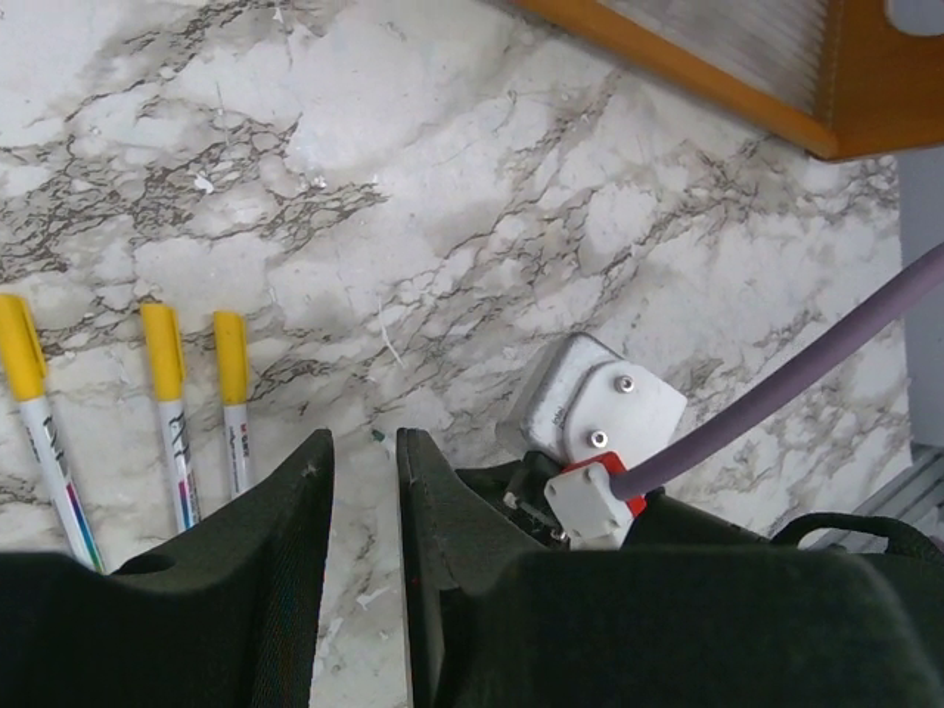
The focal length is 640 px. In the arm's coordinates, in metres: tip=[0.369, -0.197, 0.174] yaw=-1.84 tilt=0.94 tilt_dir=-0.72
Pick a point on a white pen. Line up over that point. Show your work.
White pen: pixel (227, 323)
Spot straight below the gripper: (193, 384)
Error right in the picture: about 0.012 m
Error up in the picture: about 0.027 m
Picture right, in the arm's axes = (cos(yaw), sin(yaw)) = (cos(-1.84), sin(-1.84)) = (-0.266, -0.964)
Picture up, in the arm's axes = (-sin(yaw), cos(yaw)) = (0.964, -0.266)
Move = error right * picture right + error up * picture up = 0.012 * (-0.266, -0.964) + 0.027 * (0.964, -0.266) = (0.023, -0.019) m
Goal = tip + move = (0.369, -0.197) + (0.023, -0.019) = (0.392, -0.216) m
Distance to move = sqrt(0.023^2 + (-0.019)^2) = 0.030 m
Lined up before moving (within 0.02 m)? 0.030 >= 0.02, so no
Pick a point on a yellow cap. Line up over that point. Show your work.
Yellow cap: pixel (6, 310)
Spot straight below the gripper: (193, 384)
Error right in the picture: about -0.071 m
Error up in the picture: about 0.032 m
Picture right, in the arm's axes = (cos(yaw), sin(yaw)) = (cos(-1.84), sin(-1.84)) = (-0.266, -0.964)
Picture up, in the arm's axes = (-sin(yaw), cos(yaw)) = (0.964, -0.266)
Move = error right * picture right + error up * picture up = -0.071 * (-0.266, -0.964) + 0.032 * (0.964, -0.266) = (0.050, 0.060) m
Goal = tip + move = (0.369, -0.197) + (0.050, 0.060) = (0.419, -0.137) m
Distance to move = sqrt(0.050^2 + 0.060^2) = 0.078 m
Lined up before moving (within 0.02 m)? 0.078 >= 0.02, so no
